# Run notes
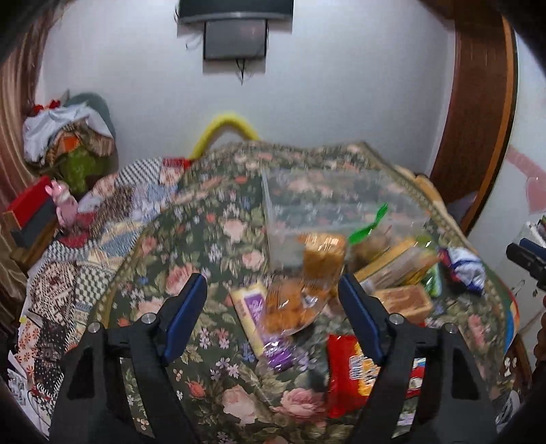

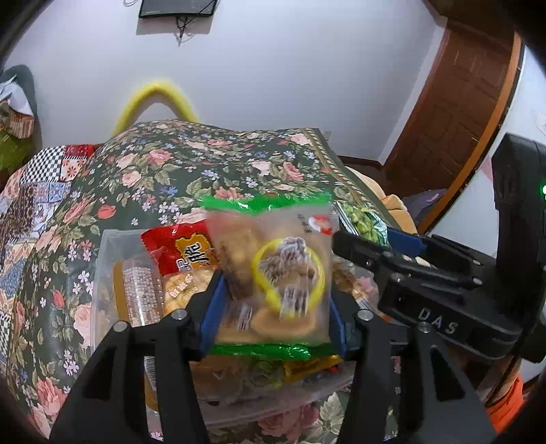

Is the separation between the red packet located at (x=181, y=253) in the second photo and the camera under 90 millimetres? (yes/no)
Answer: No.
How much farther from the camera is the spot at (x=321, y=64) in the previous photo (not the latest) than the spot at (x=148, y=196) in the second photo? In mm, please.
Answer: 901 millimetres.
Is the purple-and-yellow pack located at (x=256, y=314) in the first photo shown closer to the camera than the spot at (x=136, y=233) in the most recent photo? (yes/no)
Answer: No.
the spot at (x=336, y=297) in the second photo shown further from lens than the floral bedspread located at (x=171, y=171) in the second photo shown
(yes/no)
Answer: No.
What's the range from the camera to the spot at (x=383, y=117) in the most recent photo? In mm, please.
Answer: 1606 millimetres.
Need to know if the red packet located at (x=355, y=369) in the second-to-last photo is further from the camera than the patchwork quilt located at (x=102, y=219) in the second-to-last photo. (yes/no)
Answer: No.
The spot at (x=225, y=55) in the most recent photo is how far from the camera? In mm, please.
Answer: 884 millimetres.
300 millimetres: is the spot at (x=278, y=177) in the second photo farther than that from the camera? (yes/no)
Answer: Yes.
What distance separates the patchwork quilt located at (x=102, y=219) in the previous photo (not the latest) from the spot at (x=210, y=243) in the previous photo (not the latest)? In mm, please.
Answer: 587 millimetres.
